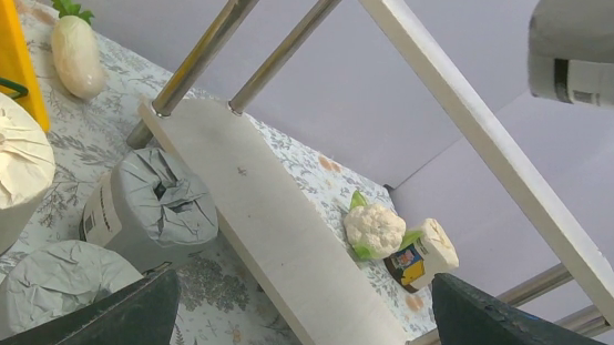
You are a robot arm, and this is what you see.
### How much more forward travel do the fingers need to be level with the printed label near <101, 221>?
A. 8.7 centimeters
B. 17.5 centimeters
B.

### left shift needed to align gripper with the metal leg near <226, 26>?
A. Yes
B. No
A.

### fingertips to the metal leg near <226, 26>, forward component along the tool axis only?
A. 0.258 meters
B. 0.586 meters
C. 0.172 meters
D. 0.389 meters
D.

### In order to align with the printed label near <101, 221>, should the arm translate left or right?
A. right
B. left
B.

